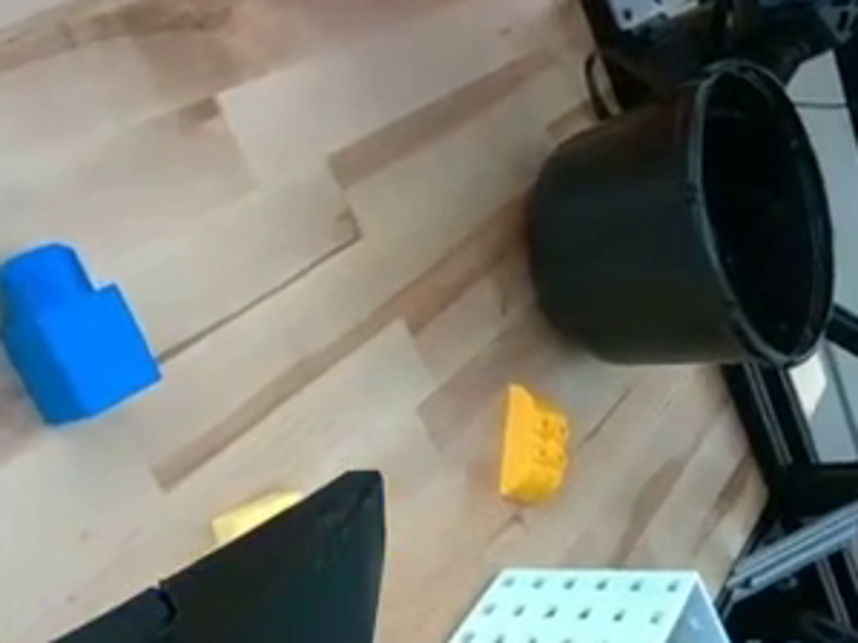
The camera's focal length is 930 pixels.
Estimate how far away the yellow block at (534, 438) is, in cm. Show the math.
Actual span: about 5.8 cm
Edge pixels: (529, 503), (538, 400)
Apparent span = sqrt((538 - 529)^2 + (503 - 400)^2) = 103 px
Depth = focal length * actual span / apparent span = 930 * 5.8 / 103 = 52.4 cm
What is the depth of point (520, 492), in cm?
51.8
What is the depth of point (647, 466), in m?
0.64
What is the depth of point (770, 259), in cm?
60.1
